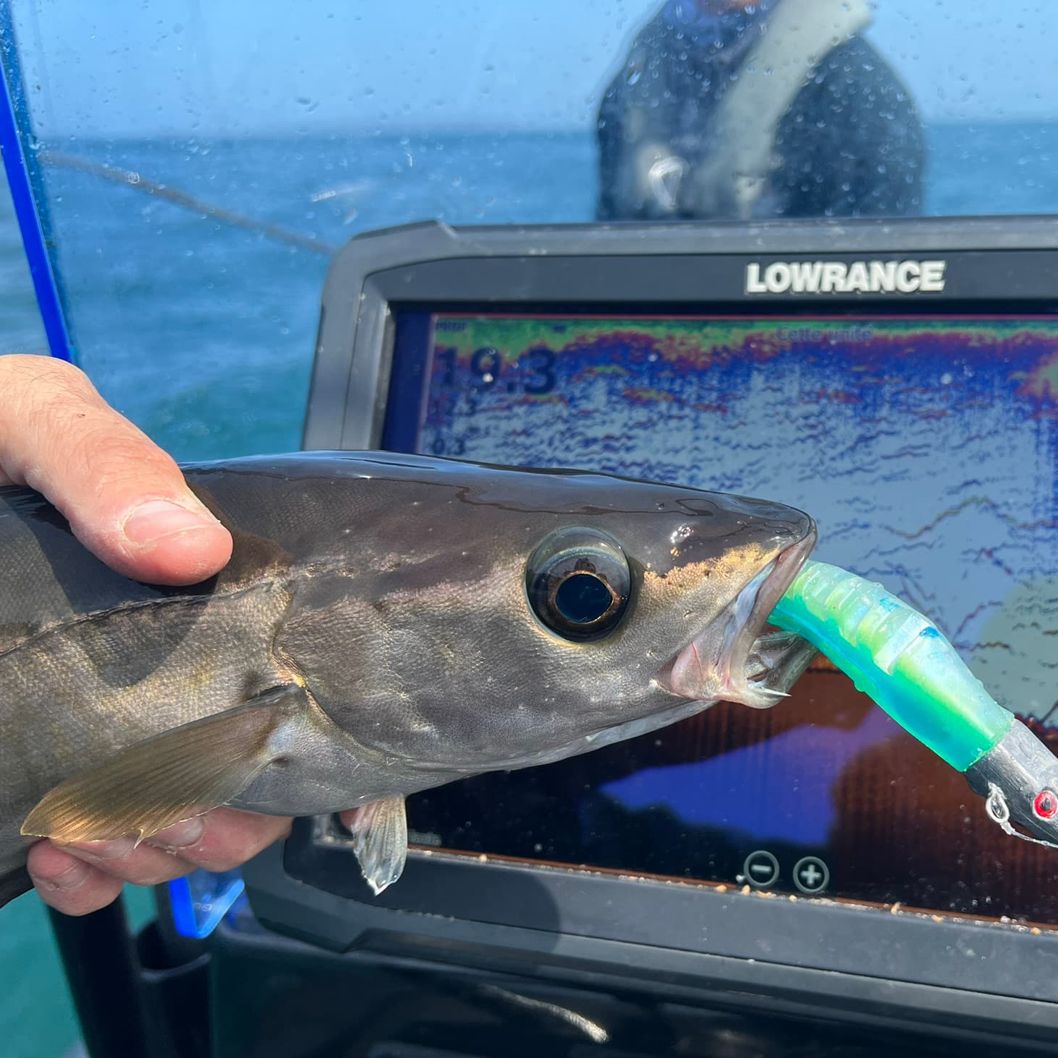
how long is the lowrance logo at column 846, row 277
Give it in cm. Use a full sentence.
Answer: Tip to tip, the lowrance logo at column 846, row 277 measures about 5.8 centimetres.
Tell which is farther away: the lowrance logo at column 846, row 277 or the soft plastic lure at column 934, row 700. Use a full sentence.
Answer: In this photo, of the lowrance logo at column 846, row 277 and the soft plastic lure at column 934, row 700, the more distant one is the lowrance logo.
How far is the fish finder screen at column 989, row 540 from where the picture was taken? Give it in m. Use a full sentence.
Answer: The fish finder screen at column 989, row 540 lies at roughly 0.404 metres from the camera.
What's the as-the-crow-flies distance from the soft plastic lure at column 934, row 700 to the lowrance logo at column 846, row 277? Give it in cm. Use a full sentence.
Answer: The distance of the soft plastic lure at column 934, row 700 from the lowrance logo at column 846, row 277 is about 14.4 centimetres.
